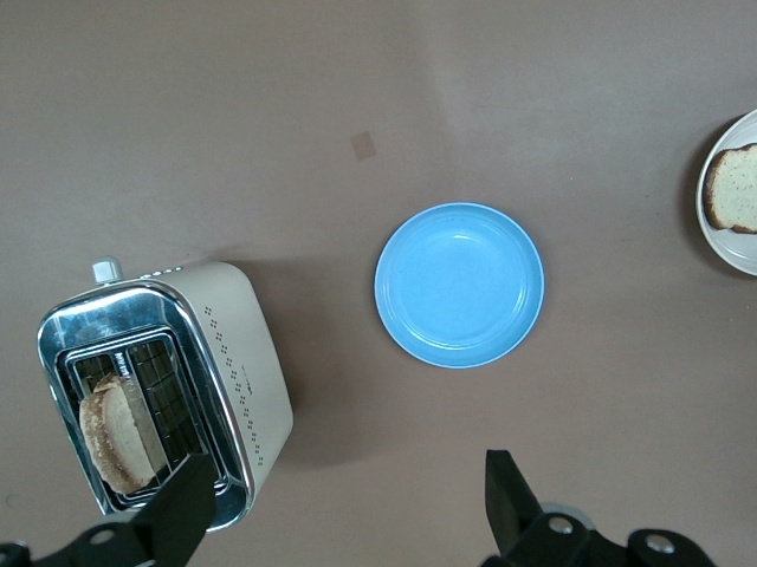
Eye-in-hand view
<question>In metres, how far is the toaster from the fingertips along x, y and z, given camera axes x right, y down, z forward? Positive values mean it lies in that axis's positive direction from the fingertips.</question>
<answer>(-0.164, -0.026, 0.235)</answer>
